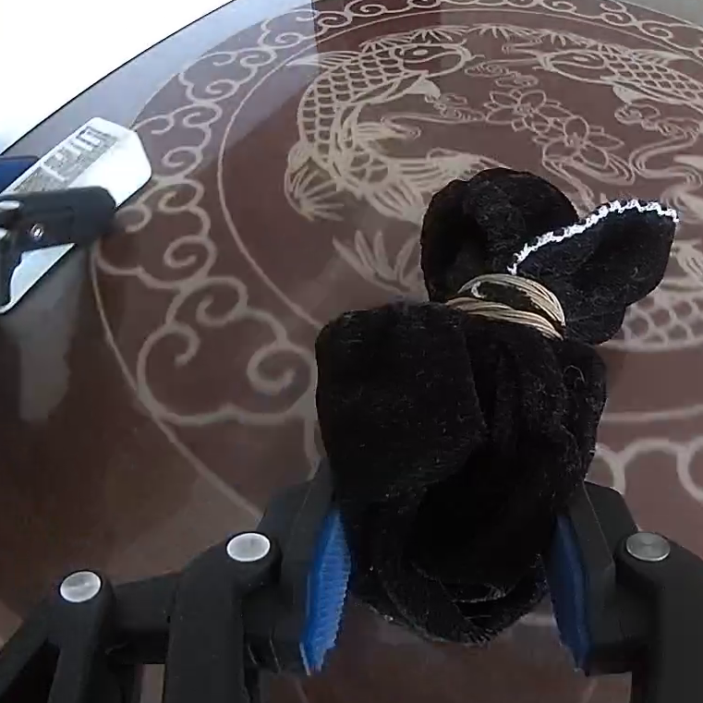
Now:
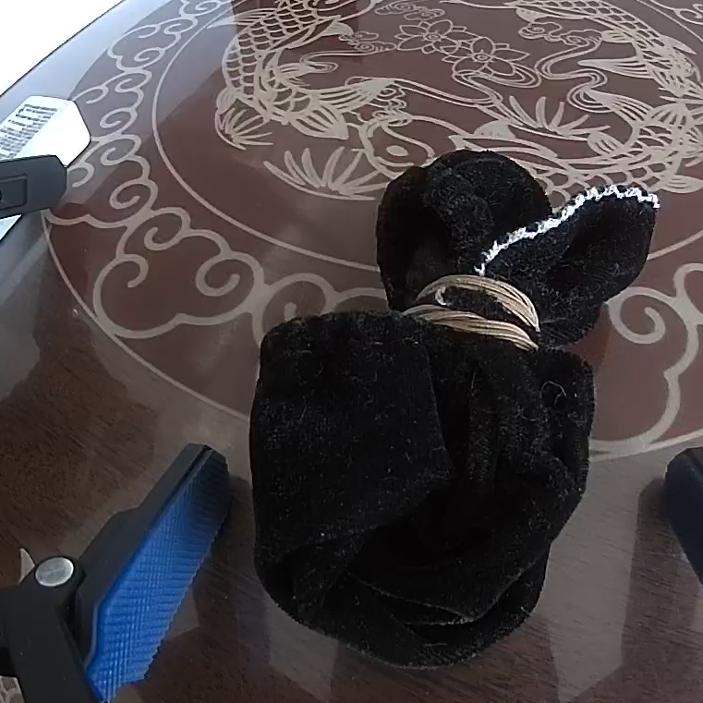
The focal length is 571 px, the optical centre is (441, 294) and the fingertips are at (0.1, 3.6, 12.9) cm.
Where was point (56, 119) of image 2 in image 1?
[116, 149]
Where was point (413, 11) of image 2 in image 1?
[505, 76]
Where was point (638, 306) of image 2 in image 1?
out of view
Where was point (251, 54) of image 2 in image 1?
[330, 104]
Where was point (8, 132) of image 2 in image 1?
[66, 155]
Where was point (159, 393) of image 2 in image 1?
[195, 483]
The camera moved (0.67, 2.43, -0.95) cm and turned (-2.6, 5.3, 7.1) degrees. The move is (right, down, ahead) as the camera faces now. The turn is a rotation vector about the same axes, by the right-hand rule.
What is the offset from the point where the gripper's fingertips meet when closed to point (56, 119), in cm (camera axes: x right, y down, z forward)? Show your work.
In image 1: (116, 149)
Lens distortion: too large to triangulate
Depth by eye ≈ 17.7 cm
Right of the camera ≈ -15.0 cm
Down from the camera ≈ -6.8 cm
From the fingertips = (right, down, depth) − fingertips = (-15.0, -6.8, 17.7) − (0.1, 3.6, 12.9) = (-15.1, -10.4, 4.8) cm
Is that point where the fingertips would close? no
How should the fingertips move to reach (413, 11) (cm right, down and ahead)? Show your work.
In image 1: (505, 76)
Lens distortion: too large to triangulate
Depth by eye ≈ 24.7 cm
Right of the camera ≈ -1.4 cm
Down from the camera ≈ -13.5 cm
From the fingertips = (right, down, depth) − fingertips = (-1.4, -13.5, 24.7) − (0.1, 3.6, 12.9) = (-1.5, -17.1, 11.8) cm
Is that point where the fingertips would close? no
